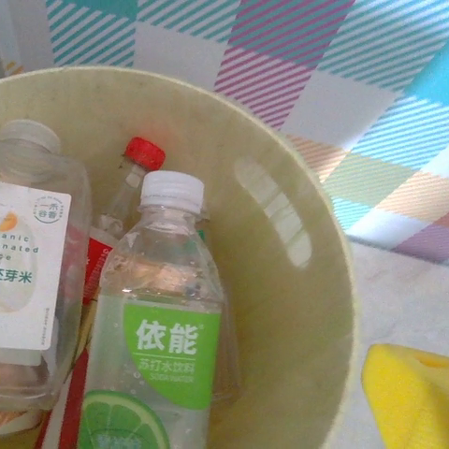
After rotating the image 180 degrees, would the green-labelled bottle at column 163, row 319 be shown higher than the red-capped bottle at column 144, row 152?
Answer:
Yes
If the robot turned its wrist camera as little as possible so that the red-capped bottle at column 144, row 152 just slipped out of view, would it turn right or left?
Answer:
Right
Assuming identical actual sizes, which would cover more pixels: the red-capped bottle at column 144, row 152 or the green-labelled bottle at column 163, row 319?
Answer:
The green-labelled bottle
If the image were mirrored left to right before planning, on which side, left or right, would the red-capped bottle at column 144, row 152 appear?
Answer:
Right
